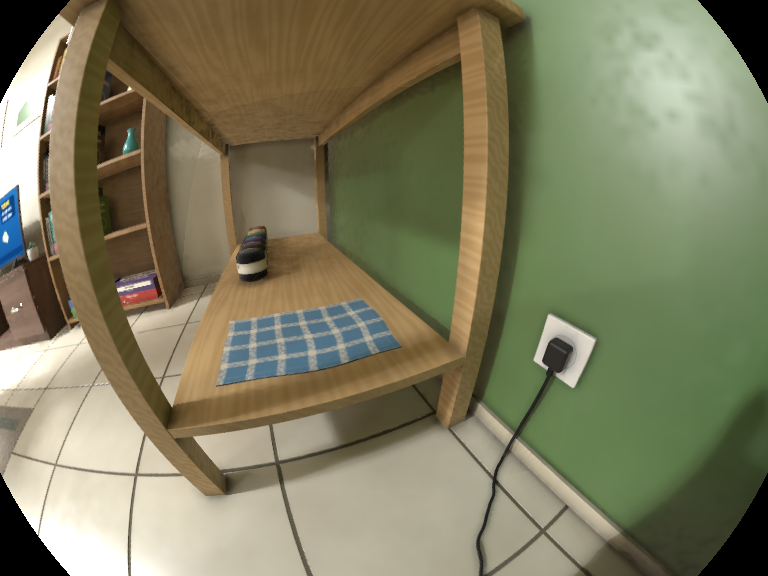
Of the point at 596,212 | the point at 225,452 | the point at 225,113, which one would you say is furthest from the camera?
the point at 225,113

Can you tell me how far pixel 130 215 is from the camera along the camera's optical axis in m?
0.866

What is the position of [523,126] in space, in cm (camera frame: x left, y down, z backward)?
(-20.3, -23.5, -28.3)

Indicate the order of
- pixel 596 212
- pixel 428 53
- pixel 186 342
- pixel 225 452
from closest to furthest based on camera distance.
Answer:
pixel 596 212, pixel 428 53, pixel 225 452, pixel 186 342

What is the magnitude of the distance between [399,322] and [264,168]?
1.178 m

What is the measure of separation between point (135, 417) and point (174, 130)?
142.7cm

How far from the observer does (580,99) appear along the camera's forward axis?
0.619 ft

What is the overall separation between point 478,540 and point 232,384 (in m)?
0.442

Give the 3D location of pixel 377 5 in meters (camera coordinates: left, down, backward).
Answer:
(0.009, -0.389, -0.198)

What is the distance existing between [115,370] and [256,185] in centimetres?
125.5

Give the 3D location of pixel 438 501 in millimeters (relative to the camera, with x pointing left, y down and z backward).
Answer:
(-90, 353, -315)

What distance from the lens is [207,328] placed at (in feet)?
1.456

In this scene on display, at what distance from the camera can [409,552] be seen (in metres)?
0.232

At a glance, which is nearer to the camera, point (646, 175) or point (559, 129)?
point (646, 175)

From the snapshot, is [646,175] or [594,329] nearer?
[646,175]

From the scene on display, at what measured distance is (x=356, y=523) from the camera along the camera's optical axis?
0.281 metres

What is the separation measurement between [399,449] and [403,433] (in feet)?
0.133

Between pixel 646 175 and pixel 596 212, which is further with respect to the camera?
pixel 596 212

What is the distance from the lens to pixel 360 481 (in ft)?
1.171

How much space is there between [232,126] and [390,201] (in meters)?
0.679

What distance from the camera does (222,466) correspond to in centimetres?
34.1

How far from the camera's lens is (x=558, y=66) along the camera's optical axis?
19.1cm

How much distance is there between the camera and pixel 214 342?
0.401 m
